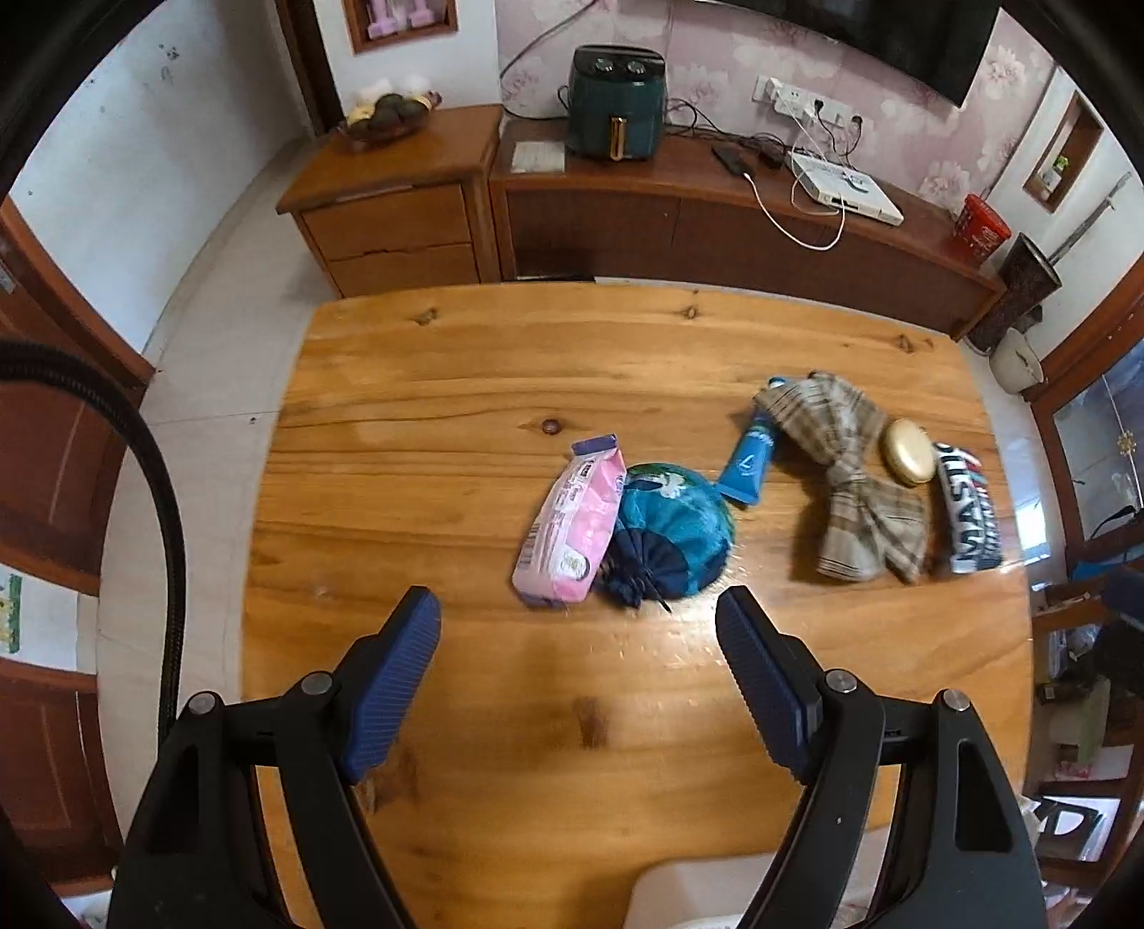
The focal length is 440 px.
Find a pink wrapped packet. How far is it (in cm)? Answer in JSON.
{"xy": [568, 532], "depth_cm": 21.0}
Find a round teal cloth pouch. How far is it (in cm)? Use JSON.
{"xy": [672, 537], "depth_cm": 21.2}
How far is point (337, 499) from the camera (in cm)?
24.4
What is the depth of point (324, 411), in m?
0.267
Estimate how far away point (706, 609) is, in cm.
22.5
